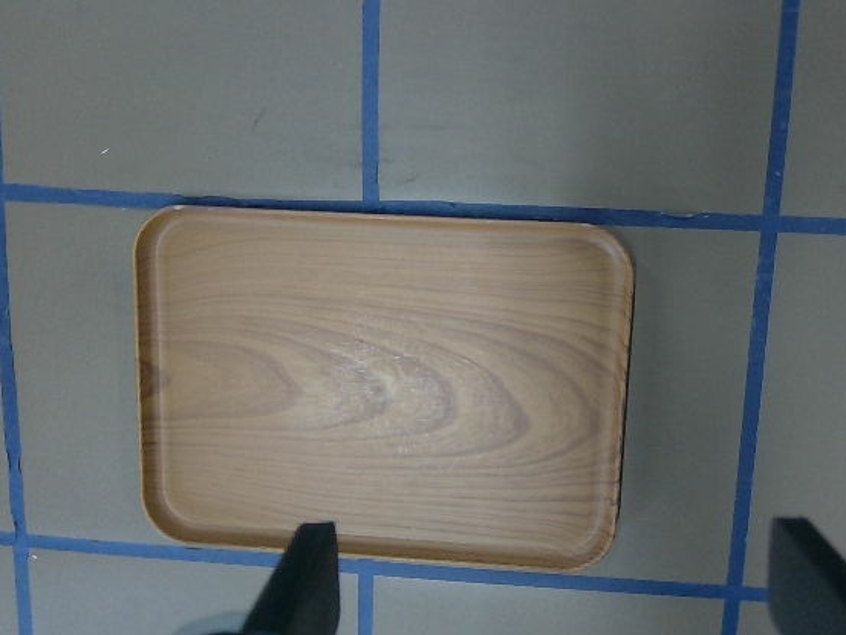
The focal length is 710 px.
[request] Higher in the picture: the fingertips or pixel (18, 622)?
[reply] the fingertips
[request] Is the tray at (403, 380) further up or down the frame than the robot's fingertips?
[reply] up
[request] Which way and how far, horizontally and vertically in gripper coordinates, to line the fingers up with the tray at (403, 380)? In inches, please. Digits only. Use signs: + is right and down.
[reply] -2.9, 1.5
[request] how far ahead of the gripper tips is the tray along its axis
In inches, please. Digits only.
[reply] 11.6
